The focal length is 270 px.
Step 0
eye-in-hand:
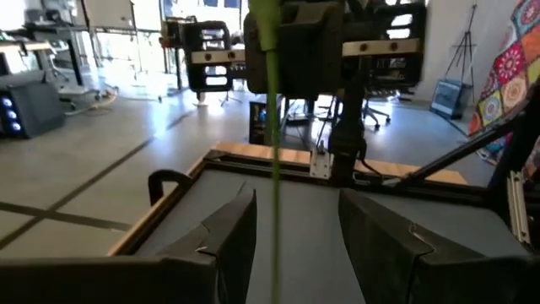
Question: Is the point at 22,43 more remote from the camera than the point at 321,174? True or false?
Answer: true

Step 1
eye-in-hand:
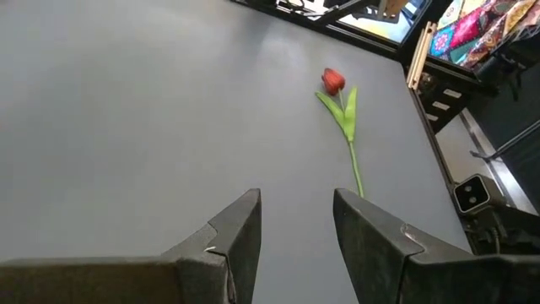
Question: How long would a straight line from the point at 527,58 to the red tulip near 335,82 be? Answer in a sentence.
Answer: I get 53 cm.

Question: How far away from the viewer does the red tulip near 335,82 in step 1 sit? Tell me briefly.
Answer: Close to 47 cm.

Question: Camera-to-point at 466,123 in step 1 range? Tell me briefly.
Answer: Approximately 252 cm.

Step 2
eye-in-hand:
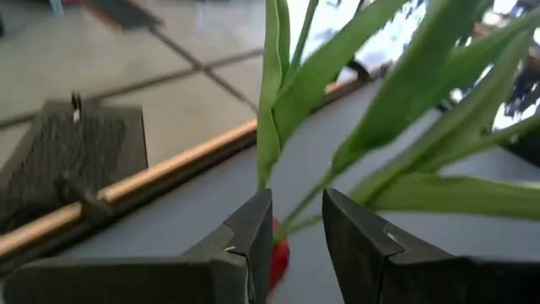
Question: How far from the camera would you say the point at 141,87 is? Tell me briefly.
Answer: Depth: 179 cm.

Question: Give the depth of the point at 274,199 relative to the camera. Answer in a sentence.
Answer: It's roughly 36 cm from the lens.

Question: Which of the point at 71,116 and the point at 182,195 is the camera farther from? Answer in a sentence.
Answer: The point at 71,116 is the farther one.

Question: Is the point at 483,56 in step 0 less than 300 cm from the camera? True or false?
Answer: false

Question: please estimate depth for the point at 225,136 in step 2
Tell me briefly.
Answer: 40 cm from the camera.

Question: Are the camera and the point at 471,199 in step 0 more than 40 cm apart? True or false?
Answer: true

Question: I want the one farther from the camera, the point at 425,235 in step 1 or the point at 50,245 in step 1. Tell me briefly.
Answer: Probably the point at 50,245 in step 1.

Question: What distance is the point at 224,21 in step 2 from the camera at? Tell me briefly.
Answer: Maybe 289 cm.

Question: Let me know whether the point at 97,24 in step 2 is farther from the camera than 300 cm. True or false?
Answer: false

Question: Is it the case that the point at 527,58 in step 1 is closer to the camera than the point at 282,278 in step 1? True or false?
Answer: false

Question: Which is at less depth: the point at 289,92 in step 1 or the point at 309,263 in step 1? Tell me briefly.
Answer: Looks like the point at 309,263 in step 1.

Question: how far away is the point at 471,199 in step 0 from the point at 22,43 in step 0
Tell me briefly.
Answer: About 390 cm apart.

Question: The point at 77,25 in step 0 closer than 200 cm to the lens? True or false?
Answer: false

